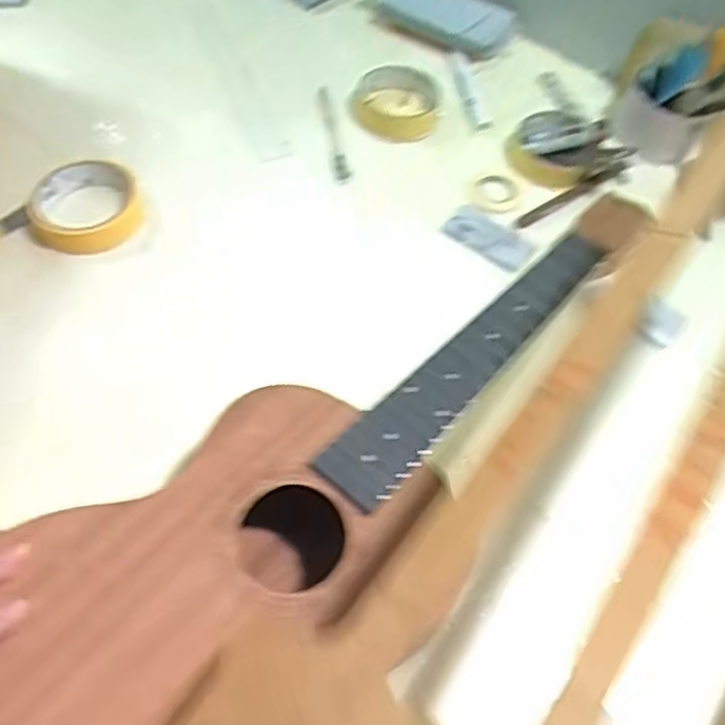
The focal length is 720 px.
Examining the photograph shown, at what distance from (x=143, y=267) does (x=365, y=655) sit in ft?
1.344

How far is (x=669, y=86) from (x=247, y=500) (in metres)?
0.529

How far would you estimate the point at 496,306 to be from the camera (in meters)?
0.504

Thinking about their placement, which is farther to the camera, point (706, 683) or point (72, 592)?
point (706, 683)

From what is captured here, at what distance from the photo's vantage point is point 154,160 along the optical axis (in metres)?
0.977

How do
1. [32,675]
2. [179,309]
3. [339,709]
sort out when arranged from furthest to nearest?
[179,309] > [32,675] > [339,709]

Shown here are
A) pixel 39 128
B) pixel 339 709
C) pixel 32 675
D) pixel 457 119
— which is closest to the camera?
pixel 339 709

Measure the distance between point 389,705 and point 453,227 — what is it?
0.424 meters

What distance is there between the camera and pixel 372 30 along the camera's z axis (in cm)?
78.7

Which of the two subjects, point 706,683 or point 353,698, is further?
point 706,683

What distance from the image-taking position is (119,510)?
40.3 cm

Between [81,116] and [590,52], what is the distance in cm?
55.5

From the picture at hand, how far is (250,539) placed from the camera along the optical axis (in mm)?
476

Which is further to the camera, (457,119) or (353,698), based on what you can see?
(457,119)

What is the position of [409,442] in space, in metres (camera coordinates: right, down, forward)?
(0.028, 0.048, 0.433)

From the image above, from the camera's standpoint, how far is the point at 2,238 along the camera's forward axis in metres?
0.614

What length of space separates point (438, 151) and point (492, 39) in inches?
6.40

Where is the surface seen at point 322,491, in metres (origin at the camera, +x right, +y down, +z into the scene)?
(-0.023, 0.075, 0.416)

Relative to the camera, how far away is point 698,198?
38.1cm

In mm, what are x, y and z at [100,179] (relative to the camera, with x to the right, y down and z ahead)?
(-235, -164, 646)

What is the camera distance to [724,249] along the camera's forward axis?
0.607m

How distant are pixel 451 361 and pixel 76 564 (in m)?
0.252

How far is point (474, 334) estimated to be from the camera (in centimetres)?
48.4
